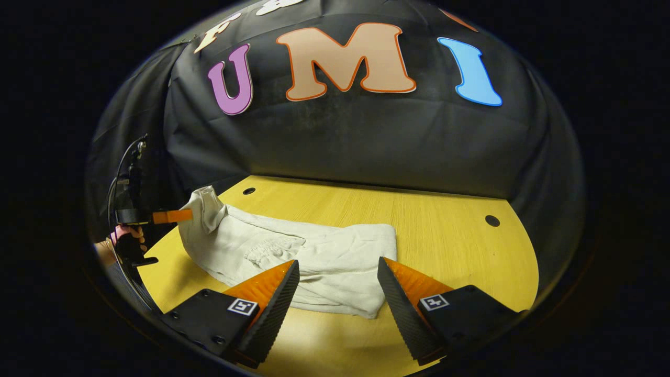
What's the camera's distance to the surface at 223,177?
69.1 cm.

How far apart are the surface at 223,177 and the surface at 373,215 in real space, point to point?
72.1 cm.

Say whether the surface at 352,290 sits closer to the lens than the surface at 238,259 does. Return a boolean.
True

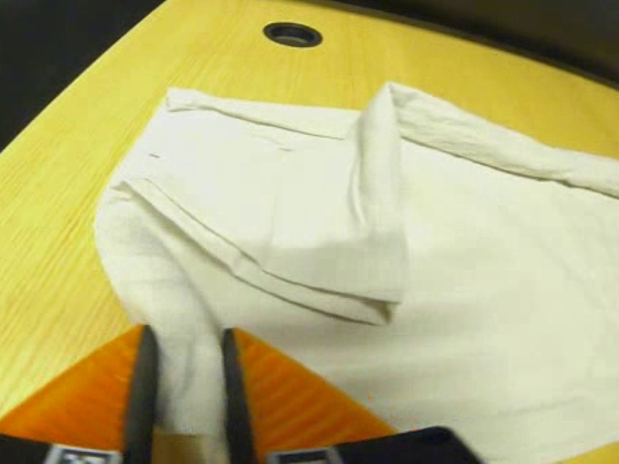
What's the camera's distance to the surface at 122,205?
19.3 cm.

How far apart are the surface at 553,252 and the surface at 395,375 in real space, point to point?
13.8 cm.

Say whether the surface at 395,375 sits closer to the lens than the surface at 310,18 does. Return a boolean.
True

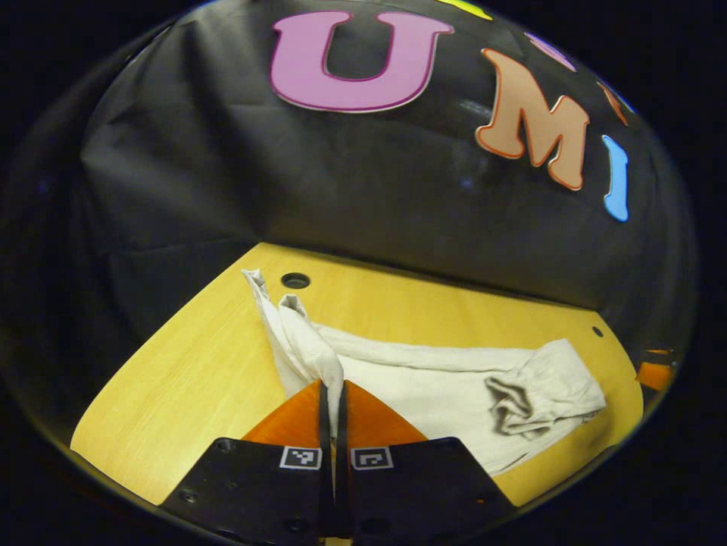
What's the camera's distance to the surface at 242,287?
41.7 cm.

How far apart are the surface at 375,384 and the surface at 387,438 in real space, point to point?
21.6 cm.

Say whether the surface at 319,115 sits closer to the lens than the surface at 387,438 does. Return a boolean.
False

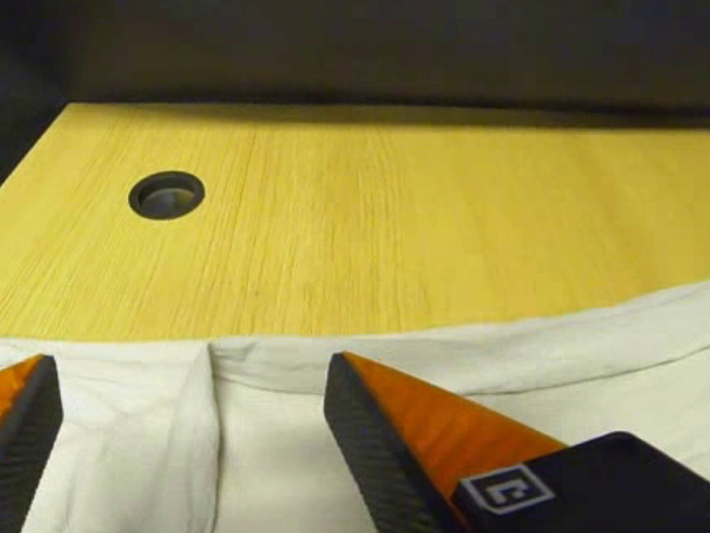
What's the camera's distance to the surface at 587,321?
35.9 cm.

How far apart are the surface at 426,97 and the surface at 587,321 in real space, point to point?
31.6 cm.

Say whether the surface at 94,20 sits closer to the lens than the surface at 426,97 does. Return a boolean.
True

